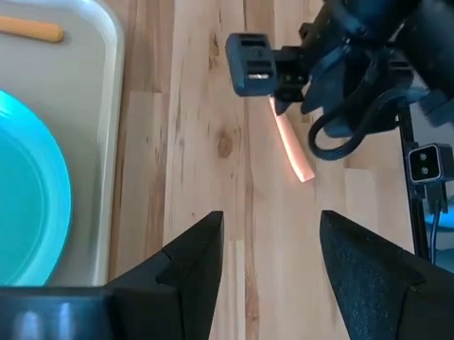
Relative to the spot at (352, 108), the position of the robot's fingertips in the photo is lower.
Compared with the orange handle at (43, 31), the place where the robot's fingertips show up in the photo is lower.
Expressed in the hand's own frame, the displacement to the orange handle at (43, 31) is 9.1 in left, 3.4 in up and 10.2 in forward.
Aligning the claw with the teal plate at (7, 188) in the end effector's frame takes 9.4 in left and 2.2 in down.
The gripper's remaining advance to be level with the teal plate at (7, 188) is 6.5 in.
